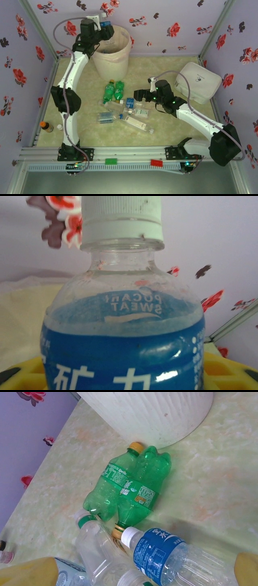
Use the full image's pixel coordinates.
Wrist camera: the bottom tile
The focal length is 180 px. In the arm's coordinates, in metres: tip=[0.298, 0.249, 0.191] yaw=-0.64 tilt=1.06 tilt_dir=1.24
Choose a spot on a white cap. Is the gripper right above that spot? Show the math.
White cap: pixel (128, 536)
Where the gripper would land: (211, 585)
Offset right in the picture: about -0.096 m
Offset up in the picture: about 0.067 m
Picture right, in the arm's axes = (cos(yaw), sin(yaw)) = (cos(-0.64), sin(-0.64)) = (0.802, -0.597)
Picture up, in the arm's axes = (-sin(yaw), cos(yaw)) = (0.597, 0.802)
Move = offset right * picture right + offset up * picture up = -0.096 * (0.802, -0.597) + 0.067 * (0.597, 0.802) = (-0.037, 0.111) m
New position = tip + move = (0.298, 0.249) + (-0.037, 0.111) = (0.261, 0.360) m
Length of the move = sqrt((-0.037)^2 + 0.111^2) = 0.117 m
Lined up (within 0.02 m)? 0.117 >= 0.02, so no
